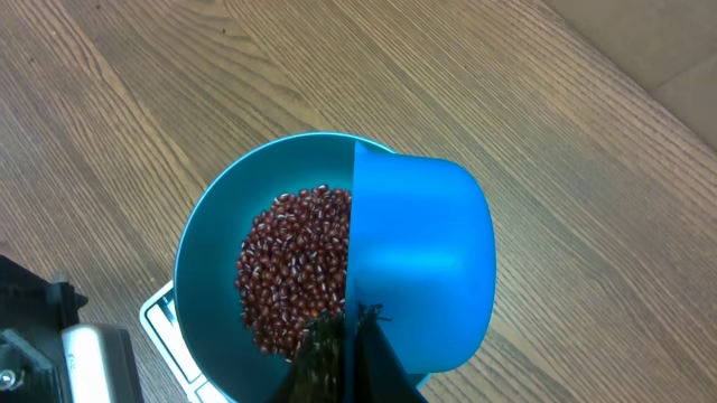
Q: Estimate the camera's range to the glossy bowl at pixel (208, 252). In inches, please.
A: 9.2 inches
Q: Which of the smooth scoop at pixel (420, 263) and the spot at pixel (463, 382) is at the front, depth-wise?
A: the smooth scoop at pixel (420, 263)
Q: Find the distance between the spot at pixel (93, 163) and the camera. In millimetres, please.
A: 332 millimetres
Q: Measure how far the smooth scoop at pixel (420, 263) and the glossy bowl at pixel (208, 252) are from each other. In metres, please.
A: 0.174 metres
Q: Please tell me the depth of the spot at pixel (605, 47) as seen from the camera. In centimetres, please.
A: 35.4 centimetres
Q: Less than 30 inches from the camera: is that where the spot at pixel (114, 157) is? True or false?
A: true
